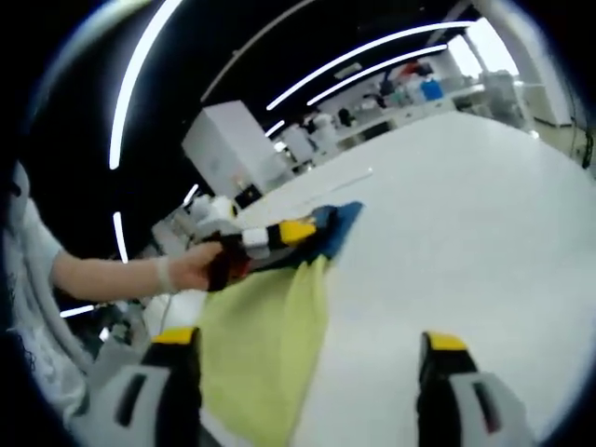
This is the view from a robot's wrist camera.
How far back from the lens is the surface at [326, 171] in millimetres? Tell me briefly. That's 853 millimeters.
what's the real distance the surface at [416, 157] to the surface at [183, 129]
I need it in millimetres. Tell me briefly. approx 3899 millimeters
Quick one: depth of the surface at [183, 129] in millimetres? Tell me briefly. The depth is 2645 millimeters.
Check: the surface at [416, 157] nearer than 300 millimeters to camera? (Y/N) N
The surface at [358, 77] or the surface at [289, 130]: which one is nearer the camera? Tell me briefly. Pretty sure it's the surface at [289, 130].
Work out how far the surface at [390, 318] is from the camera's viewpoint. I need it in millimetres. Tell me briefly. About 148 millimeters from the camera.
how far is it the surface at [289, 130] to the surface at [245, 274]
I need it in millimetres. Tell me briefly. Estimated: 2606 millimeters.
